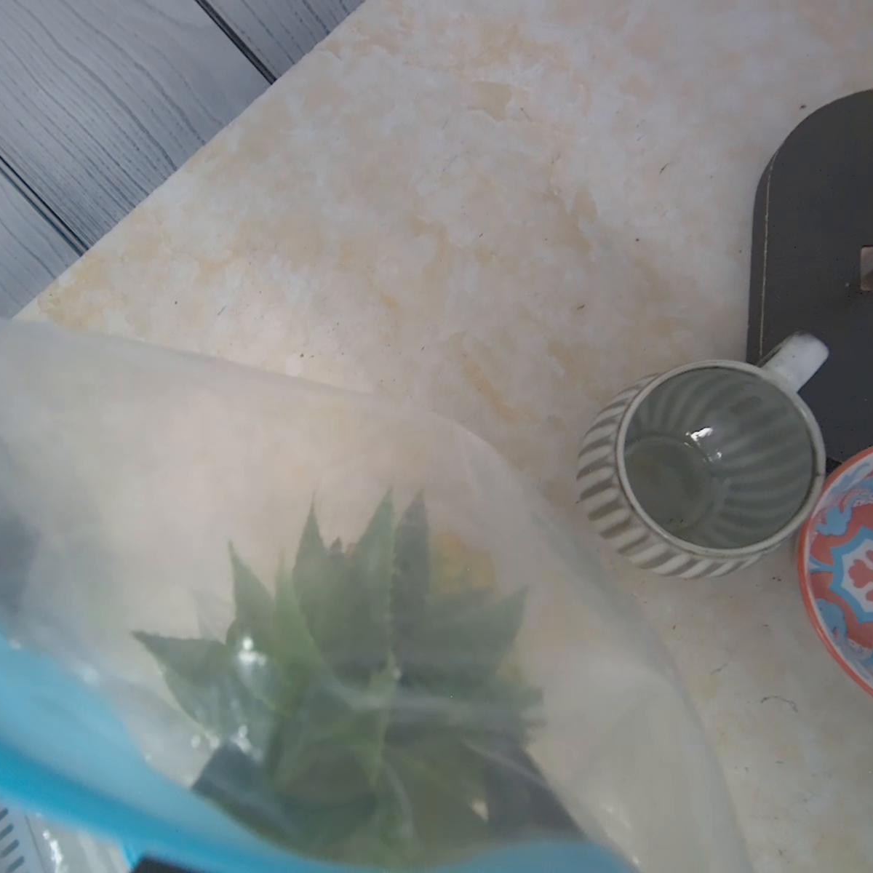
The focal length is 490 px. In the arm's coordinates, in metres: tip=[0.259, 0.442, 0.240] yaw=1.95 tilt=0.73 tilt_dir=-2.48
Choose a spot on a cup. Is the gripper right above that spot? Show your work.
Cup: pixel (695, 468)
Spot straight below the gripper: (457, 637)
Error right in the image ≈ 0.133 m
Error up in the image ≈ 0.089 m
Image right, in the arm's axes = (cos(yaw), sin(yaw)) = (cos(1.95), sin(1.95)) = (-0.370, 0.929)
Image up, in the arm's axes = (-sin(yaw), cos(yaw)) = (-0.929, -0.370)
Move = error right × image right + error up × image up = 0.133 × (-0.370, 0.929) + 0.089 × (-0.929, -0.370) = (-0.132, 0.091) m
New position = tip + move = (0.259, 0.442) + (-0.132, 0.091) = (0.127, 0.533) m
Length of the move = √((-0.132)² + 0.091²) = 0.160 m
Lined up (within 0.02 m)? 0.160 ≥ 0.02, so no
